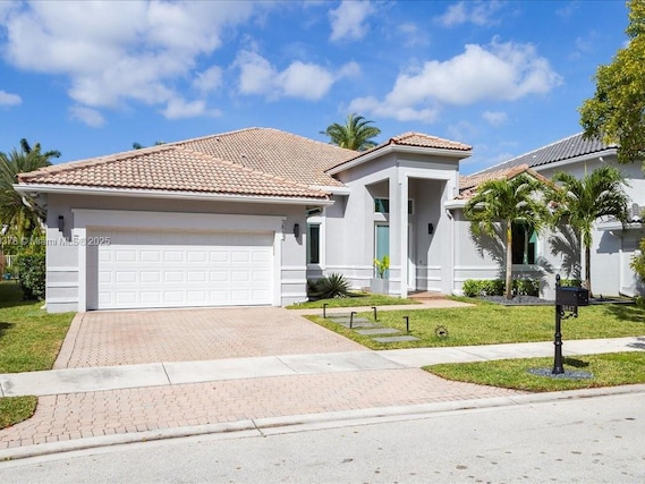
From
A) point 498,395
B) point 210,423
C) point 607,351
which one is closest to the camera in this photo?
point 210,423

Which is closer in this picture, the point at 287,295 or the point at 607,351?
the point at 607,351

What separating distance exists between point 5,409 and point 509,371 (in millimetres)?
6878

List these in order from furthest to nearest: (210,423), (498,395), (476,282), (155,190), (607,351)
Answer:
(476,282), (155,190), (607,351), (498,395), (210,423)

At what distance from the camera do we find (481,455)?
17.6 feet

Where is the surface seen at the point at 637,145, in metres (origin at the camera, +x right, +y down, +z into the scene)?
(7.24, -2.21, 13.00)

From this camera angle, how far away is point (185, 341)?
11281 millimetres

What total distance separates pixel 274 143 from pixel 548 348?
1921cm

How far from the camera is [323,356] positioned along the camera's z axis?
392 inches

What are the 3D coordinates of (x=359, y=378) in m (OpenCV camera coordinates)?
(0.56, 2.02, 8.45)

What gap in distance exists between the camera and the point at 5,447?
5479 mm

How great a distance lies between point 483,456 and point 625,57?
9.41 metres

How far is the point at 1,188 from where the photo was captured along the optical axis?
97.5ft

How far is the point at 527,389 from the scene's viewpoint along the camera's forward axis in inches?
304

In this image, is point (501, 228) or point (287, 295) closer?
point (287, 295)

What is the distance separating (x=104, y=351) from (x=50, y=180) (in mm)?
6353

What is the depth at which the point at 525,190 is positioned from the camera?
751 inches

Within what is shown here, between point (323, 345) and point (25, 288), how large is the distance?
13.4m

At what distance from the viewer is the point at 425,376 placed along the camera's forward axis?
8.51 meters

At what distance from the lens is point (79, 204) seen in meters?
15.1

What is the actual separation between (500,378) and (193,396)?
4349 mm

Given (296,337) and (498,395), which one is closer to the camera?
(498,395)

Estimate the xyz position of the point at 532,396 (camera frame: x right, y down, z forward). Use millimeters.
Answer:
(2762, 2030, 7470)
